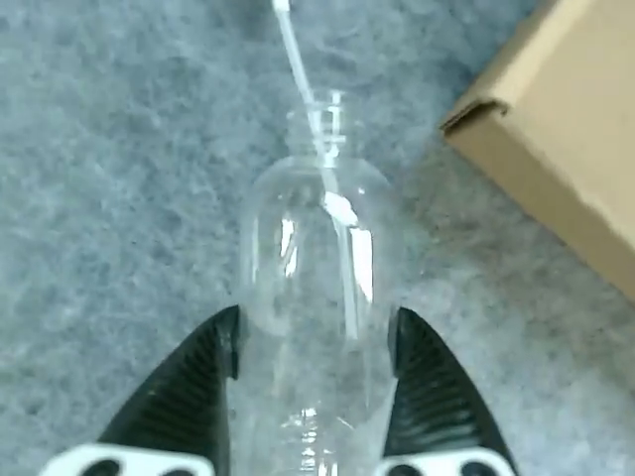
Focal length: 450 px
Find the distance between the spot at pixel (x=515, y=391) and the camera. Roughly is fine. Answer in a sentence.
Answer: The range from the camera to the spot at pixel (x=515, y=391) is 14 cm.
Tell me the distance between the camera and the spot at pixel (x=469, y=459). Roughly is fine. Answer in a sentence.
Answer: The photo places the spot at pixel (x=469, y=459) at a depth of 7 cm.
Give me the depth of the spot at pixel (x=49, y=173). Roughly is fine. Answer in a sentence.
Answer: The distance between the camera and the spot at pixel (x=49, y=173) comes out to 13 cm.
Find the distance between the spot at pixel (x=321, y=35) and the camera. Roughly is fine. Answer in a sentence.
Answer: The range from the camera to the spot at pixel (x=321, y=35) is 13 cm.
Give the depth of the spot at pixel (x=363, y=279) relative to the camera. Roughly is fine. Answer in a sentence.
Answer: Along the camera's viewing axis, the spot at pixel (x=363, y=279) is 12 cm out.
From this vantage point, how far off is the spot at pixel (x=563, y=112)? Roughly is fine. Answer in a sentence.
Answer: The spot at pixel (x=563, y=112) lies at roughly 13 cm from the camera.
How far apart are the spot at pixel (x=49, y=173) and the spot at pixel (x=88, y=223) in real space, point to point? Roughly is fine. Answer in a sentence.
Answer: The direct distance between the spot at pixel (x=49, y=173) and the spot at pixel (x=88, y=223) works out to 2 cm.
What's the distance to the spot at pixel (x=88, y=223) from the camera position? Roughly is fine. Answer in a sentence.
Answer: The photo places the spot at pixel (x=88, y=223) at a depth of 13 cm.
